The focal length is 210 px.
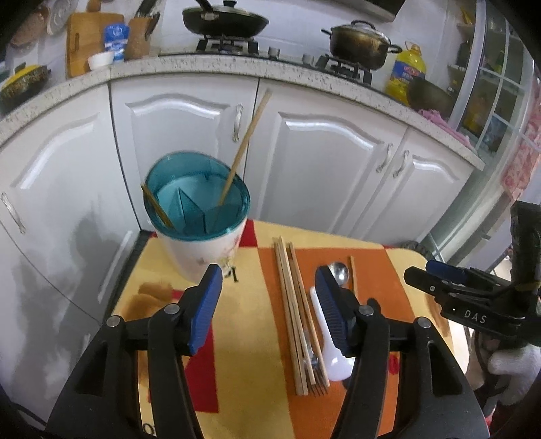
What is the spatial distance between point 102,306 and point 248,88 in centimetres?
83.7

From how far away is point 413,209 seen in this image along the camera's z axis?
0.696m

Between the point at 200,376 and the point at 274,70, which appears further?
the point at 274,70

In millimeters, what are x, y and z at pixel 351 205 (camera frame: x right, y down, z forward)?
(298, -57, 700)

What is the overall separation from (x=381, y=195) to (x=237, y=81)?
58.7cm

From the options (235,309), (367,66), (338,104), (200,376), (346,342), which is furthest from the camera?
(367,66)

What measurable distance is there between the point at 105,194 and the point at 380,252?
79.1 cm

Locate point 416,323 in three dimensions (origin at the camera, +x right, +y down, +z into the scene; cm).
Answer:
(6.5, 4.5, 6.5)

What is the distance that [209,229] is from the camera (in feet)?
0.792

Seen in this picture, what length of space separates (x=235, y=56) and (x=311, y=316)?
541 mm

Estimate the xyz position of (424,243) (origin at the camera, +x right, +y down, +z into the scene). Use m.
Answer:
(0.791, 0.115, 0.833)

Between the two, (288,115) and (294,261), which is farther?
(288,115)

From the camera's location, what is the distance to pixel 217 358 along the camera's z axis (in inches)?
8.10

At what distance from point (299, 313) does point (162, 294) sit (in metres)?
0.190

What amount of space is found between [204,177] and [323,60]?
685mm

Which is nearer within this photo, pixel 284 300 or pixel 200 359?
pixel 200 359

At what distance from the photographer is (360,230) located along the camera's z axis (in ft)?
2.602

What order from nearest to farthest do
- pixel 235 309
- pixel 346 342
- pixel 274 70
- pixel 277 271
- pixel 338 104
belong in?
pixel 346 342
pixel 235 309
pixel 277 271
pixel 274 70
pixel 338 104

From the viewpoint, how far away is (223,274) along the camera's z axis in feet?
0.922

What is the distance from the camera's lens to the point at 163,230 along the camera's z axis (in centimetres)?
18.5

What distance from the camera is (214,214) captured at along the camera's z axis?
9.63 inches

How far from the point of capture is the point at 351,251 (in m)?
0.366

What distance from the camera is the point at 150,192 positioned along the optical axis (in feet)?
0.620
